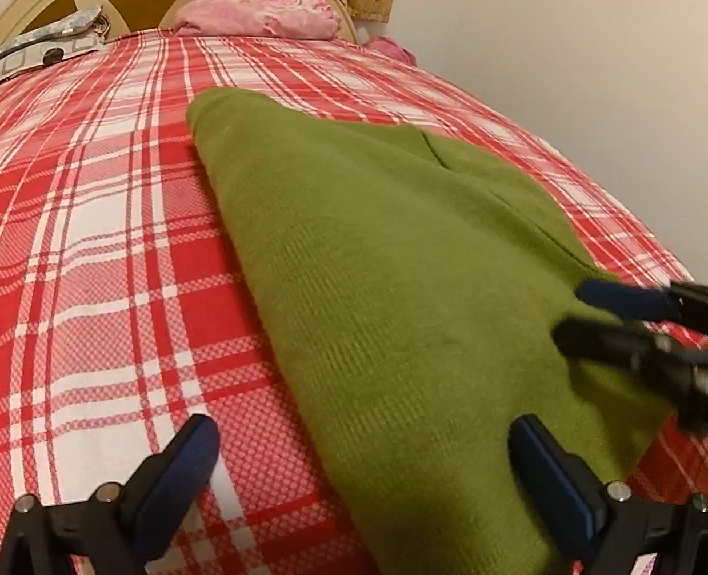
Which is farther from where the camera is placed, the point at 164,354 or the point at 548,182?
the point at 548,182

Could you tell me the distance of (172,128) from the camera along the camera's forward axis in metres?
0.266

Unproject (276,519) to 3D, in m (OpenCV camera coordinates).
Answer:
(-0.025, 0.073, 0.091)

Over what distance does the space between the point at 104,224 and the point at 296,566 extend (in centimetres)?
19.7

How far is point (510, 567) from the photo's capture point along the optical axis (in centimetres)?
6.2

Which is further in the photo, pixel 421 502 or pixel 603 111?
pixel 603 111

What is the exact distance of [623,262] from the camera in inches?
11.25

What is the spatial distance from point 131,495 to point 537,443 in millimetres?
110

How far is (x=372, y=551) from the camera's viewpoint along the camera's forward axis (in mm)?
81

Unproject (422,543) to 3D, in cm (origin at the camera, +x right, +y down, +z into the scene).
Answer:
(1.7, 6.5, 7.1)

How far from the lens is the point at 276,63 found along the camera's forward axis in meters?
0.530

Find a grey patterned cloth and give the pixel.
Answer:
[34,50]

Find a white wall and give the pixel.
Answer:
(571, 42)

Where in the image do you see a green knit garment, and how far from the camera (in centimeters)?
(400, 292), 10.8 centimeters

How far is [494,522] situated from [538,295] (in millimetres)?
103

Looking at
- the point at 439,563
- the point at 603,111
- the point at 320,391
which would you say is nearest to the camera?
the point at 439,563

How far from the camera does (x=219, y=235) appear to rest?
176mm

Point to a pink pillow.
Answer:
[256, 9]

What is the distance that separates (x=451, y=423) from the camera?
0.282ft

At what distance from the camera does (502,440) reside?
0.305ft
